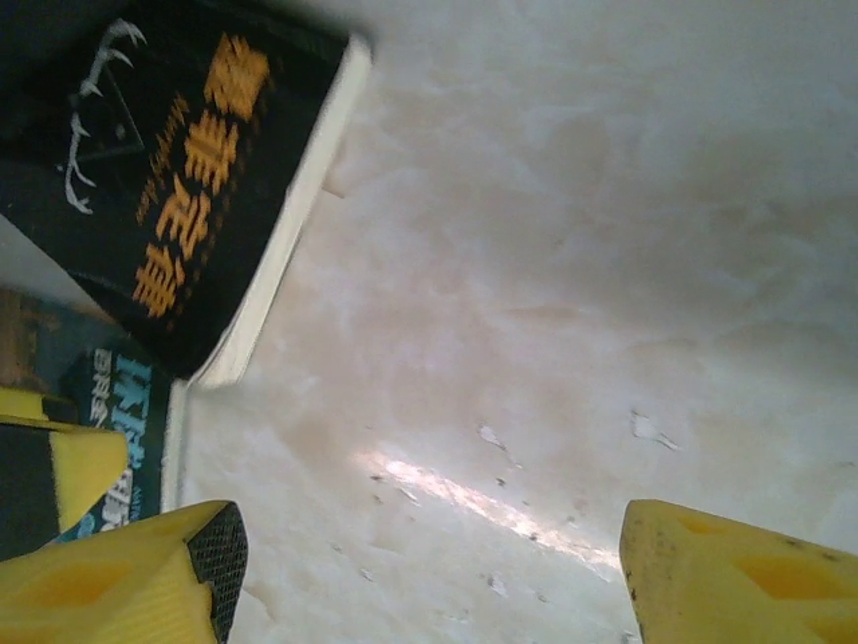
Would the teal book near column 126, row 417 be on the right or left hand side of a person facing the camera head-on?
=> Right
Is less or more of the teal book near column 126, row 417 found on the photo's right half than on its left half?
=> Less
